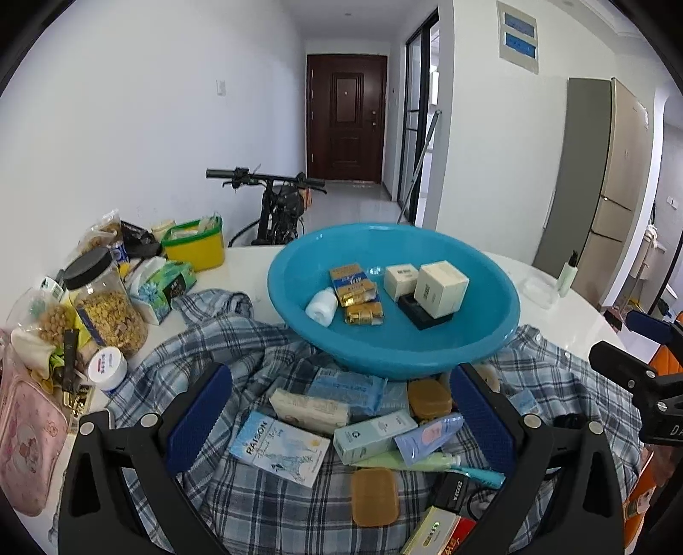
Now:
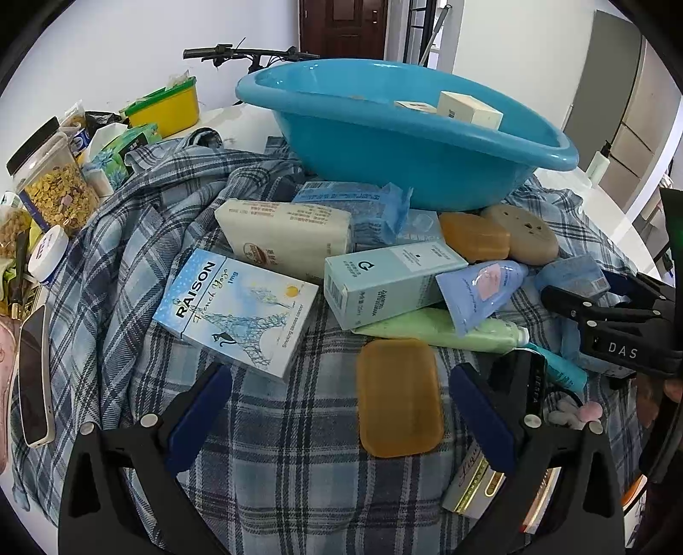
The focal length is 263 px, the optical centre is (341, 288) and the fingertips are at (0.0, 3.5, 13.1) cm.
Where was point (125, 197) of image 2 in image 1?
[187, 355]
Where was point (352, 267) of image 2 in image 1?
[348, 435]
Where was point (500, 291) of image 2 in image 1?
[442, 436]
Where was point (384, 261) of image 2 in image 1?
[366, 431]
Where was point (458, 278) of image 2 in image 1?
[409, 437]
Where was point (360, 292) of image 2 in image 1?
[352, 450]
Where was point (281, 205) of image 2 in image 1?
[309, 400]
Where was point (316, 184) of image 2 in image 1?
[327, 371]
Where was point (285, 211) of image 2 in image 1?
[312, 404]
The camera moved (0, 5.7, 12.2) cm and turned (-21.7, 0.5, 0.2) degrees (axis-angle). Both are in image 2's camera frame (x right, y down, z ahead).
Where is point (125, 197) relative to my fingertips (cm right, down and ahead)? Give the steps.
Match in image 1: (187, 355)
Lens distortion: too large to triangulate
Depth by eye ≈ 16.5 cm
Right of the camera ≈ -19.4 cm
Down from the camera ≈ -8.1 cm
From the fingertips = (right, down, depth) - fingertips = (-19.4, -8.1, 16.5) - (0.0, 3.5, 13.1) = (-19.4, -11.6, 3.4) cm
Would closing now pinch that exact spot? no
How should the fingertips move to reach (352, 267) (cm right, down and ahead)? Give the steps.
Match in image 1: (348, 435)
Lens distortion: too large to triangulate
Depth by eye ≈ 12.5 cm
Right of the camera = (x - centre x) × depth / focal length = (352 - 341) × 12.5 / 263 = 0.5 cm
Down from the camera = (y - centre y) × depth / focal length = (267 - 288) × 12.5 / 263 = -1.0 cm
From the fingertips = (right, down, depth) - fingertips = (0.5, -1.0, 12.5) - (0.0, 3.5, 13.1) = (0.5, -4.5, -0.6) cm
Would closing now pinch that exact spot? no
